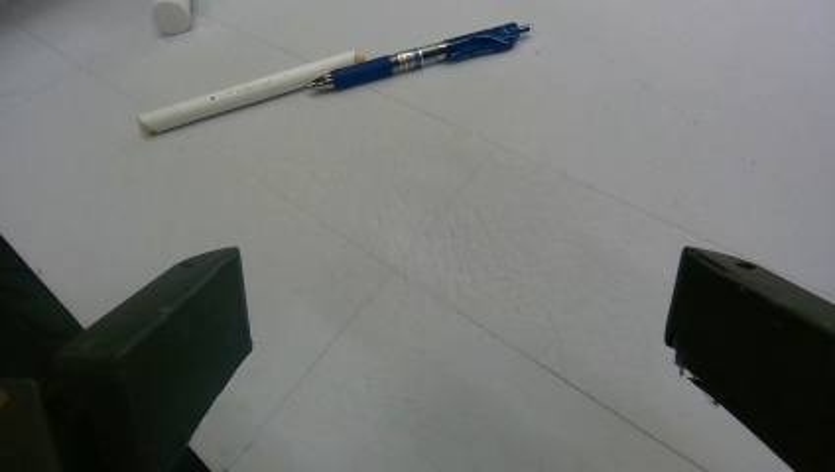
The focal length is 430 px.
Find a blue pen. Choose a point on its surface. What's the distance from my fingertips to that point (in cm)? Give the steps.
Where the fingertips would meet: at (450, 268), depth ≈ 11.2 cm
Blue pen: at (495, 40), depth ≈ 27.1 cm
Forward = object depth - fingertip depth = 27.1 - 11.2 = 15.9 cm
Right of the fingertips ≈ 4.2 cm
Down from the fingertips ≈ -13.3 cm
Distance = √(forward² + right² + down²) = √(15.9² + 4.2² + (-13.3)²) = 21.2 cm
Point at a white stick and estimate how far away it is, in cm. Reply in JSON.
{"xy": [288, 81], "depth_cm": 27.6}
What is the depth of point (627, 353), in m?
0.170
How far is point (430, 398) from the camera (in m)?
0.170
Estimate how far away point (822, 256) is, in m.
0.183
